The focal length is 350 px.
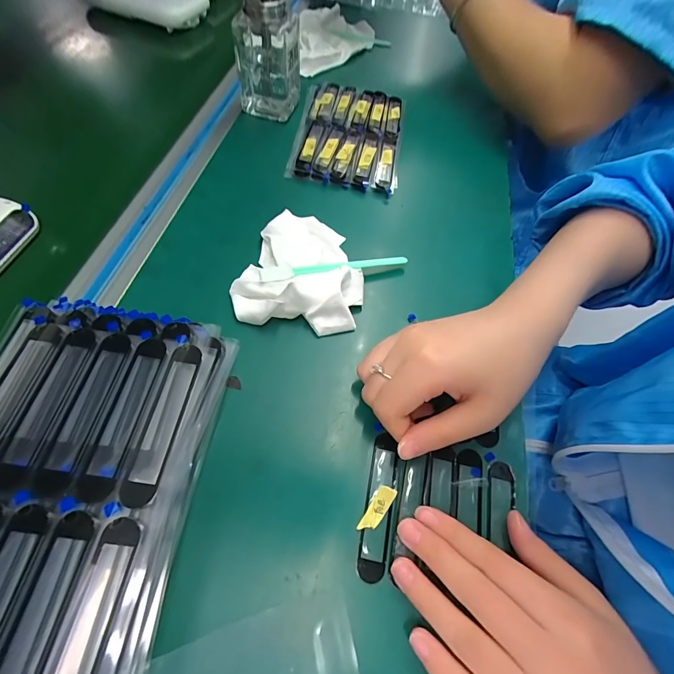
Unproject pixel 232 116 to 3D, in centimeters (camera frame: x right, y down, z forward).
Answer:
(-11.0, -23.2, 37.2)

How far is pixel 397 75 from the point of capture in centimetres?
65.2

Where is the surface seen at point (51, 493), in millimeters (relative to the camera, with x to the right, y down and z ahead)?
(-124, 68, 154)

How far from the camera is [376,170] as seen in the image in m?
0.351

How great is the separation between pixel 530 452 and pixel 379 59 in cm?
51.3

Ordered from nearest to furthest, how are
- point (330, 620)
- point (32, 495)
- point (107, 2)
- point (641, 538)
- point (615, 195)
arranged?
1. point (32, 495)
2. point (330, 620)
3. point (641, 538)
4. point (615, 195)
5. point (107, 2)

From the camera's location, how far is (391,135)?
1.230 feet

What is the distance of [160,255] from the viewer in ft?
0.930

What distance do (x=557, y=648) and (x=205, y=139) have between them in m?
0.444

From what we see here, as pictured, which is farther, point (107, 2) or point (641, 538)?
point (107, 2)

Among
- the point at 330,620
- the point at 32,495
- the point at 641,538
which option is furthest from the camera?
the point at 641,538

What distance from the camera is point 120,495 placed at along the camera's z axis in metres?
0.158

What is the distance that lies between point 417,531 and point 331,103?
1.356 ft

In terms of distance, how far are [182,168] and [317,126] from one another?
14.6 cm

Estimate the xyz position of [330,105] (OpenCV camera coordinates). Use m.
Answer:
(-0.007, -0.252, 0.386)

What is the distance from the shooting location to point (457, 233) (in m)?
0.557

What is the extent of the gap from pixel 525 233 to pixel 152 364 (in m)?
0.475

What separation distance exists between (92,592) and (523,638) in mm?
182

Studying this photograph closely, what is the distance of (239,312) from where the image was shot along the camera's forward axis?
0.257 metres

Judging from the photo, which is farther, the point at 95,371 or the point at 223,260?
the point at 223,260

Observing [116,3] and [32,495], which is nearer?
[32,495]

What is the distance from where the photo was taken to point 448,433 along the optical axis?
0.654 ft

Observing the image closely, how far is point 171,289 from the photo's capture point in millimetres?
280
